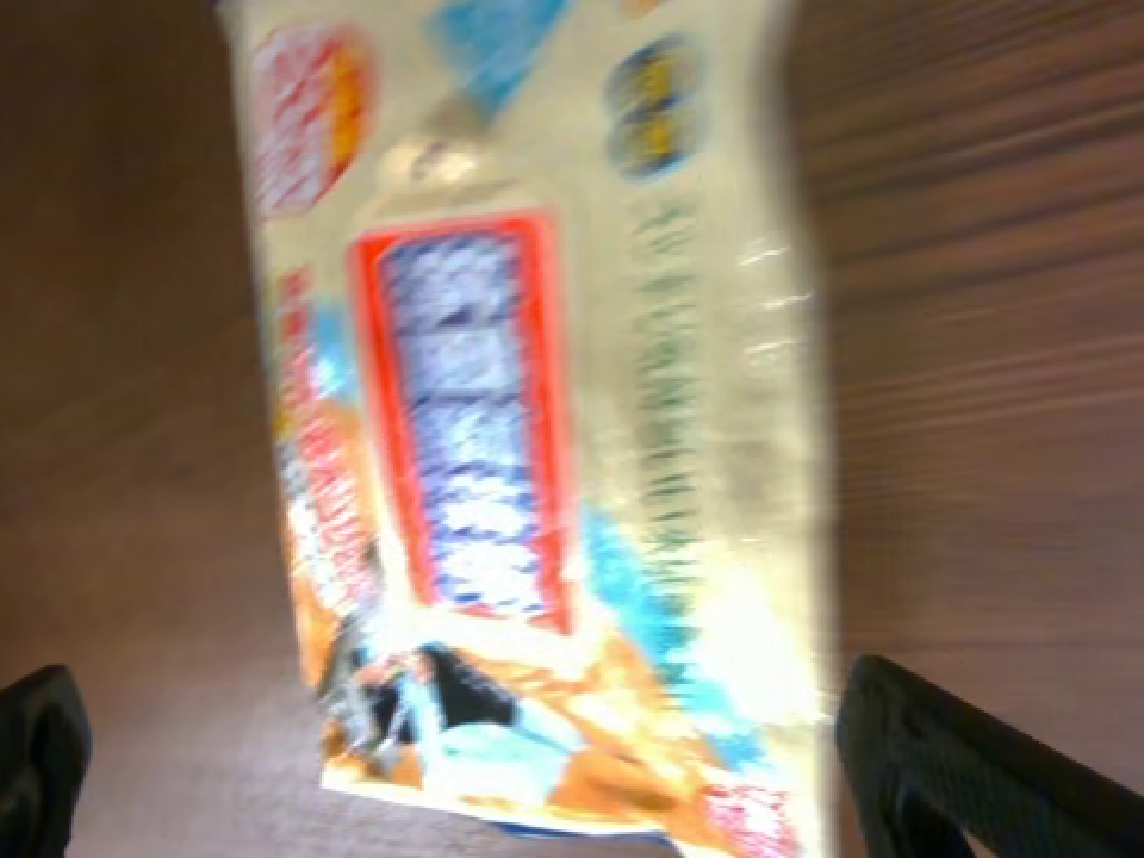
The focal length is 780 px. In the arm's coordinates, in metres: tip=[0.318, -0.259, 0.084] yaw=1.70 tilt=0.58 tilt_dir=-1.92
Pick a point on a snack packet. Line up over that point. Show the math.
Snack packet: pixel (539, 318)
Where the gripper would land: (667, 516)
Offset right in the picture ≈ -0.032 m
Offset up in the picture ≈ 0.042 m
Picture right, in the arm's axes = (cos(yaw), sin(yaw)) = (cos(1.70), sin(1.70)) = (-0.129, 0.992)
Picture up, in the arm's axes = (-sin(yaw), cos(yaw)) = (-0.992, -0.129)
Move = offset right × picture right + offset up × picture up = -0.032 × (-0.129, 0.992) + 0.042 × (-0.992, -0.129) = (-0.038, -0.037) m
New position = tip + move = (0.318, -0.259) + (-0.038, -0.037) = (0.280, -0.296) m
Distance to move = √((-0.038)² + (-0.037)²) = 0.053 m
Lined up before moving (within 0.02 m)? 0.053 ≥ 0.02, so no
